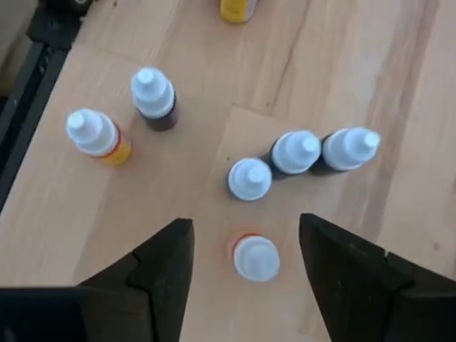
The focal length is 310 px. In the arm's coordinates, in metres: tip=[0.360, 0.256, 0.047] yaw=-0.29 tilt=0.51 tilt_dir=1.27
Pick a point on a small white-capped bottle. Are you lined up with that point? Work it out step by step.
Small white-capped bottle: pixel (101, 141)
Where the gripper would land: (238, 223)
Gap right in the image ≈ -0.058 m
Gap up in the image ≈ 0.033 m
Image right, in the arm's axes = (cos(yaw), sin(yaw)) = (cos(-0.29), sin(-0.29)) = (0.958, -0.286)
Image up, in the arm's axes = (-sin(yaw), cos(yaw)) = (0.286, 0.958)
Move = gap right × image right + gap up × image up = -0.058 × (0.958, -0.286) + 0.033 × (0.286, 0.958) = (-0.046, 0.048) m
New position = tip + move = (0.360, 0.256) + (-0.046, 0.048) = (0.314, 0.304) m
Length of the move = √((-0.046)² + 0.048²) = 0.066 m
Lined up (within 0.02 m)? 0.066 ≥ 0.02, so no
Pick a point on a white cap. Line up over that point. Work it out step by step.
White cap: pixel (249, 179)
Where the gripper would land: (238, 223)
Gap right in the image ≈ 0.000 m
Gap up in the image ≈ 0.017 m
Image right, in the arm's axes = (cos(yaw), sin(yaw)) = (cos(-0.29), sin(-0.29)) = (0.958, -0.286)
Image up, in the arm's axes = (-sin(yaw), cos(yaw)) = (0.286, 0.958)
Move = gap right × image right + gap up × image up = 0.000 × (0.958, -0.286) + 0.017 × (0.286, 0.958) = (0.005, 0.016) m
New position = tip + move = (0.360, 0.256) + (0.005, 0.016) = (0.365, 0.272) m
Length of the move = √(0.005² + 0.016²) = 0.017 m
Lined up to begin with (within 0.02 m)? 0.017 < 0.02, so yes
